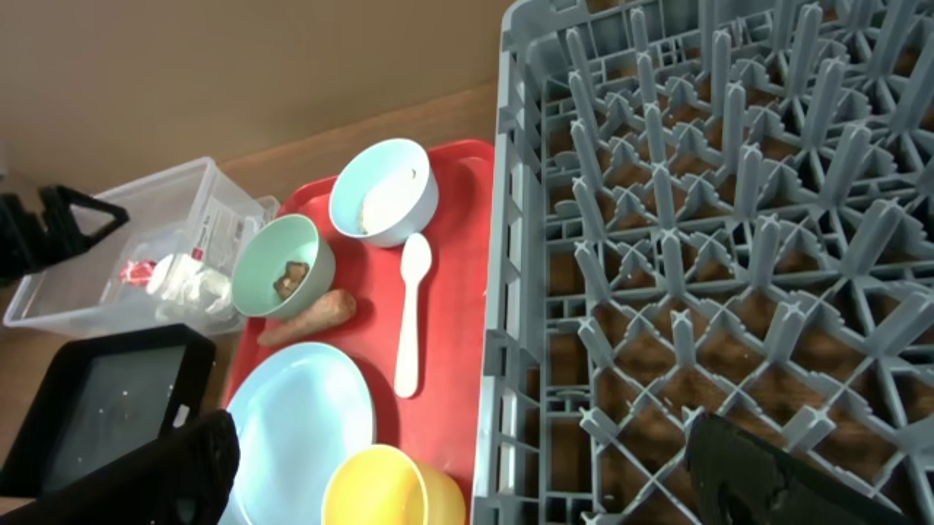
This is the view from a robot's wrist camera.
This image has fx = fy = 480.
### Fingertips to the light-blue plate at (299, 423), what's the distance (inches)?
16 in in a straight line.

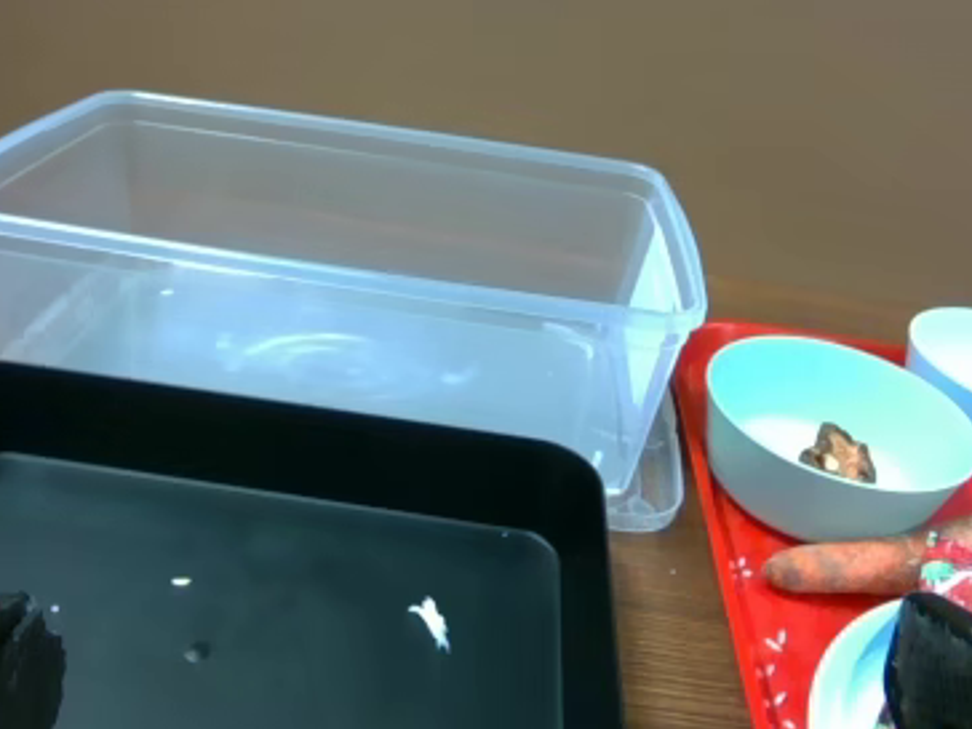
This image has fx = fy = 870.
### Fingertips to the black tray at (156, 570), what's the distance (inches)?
10 in in a straight line.

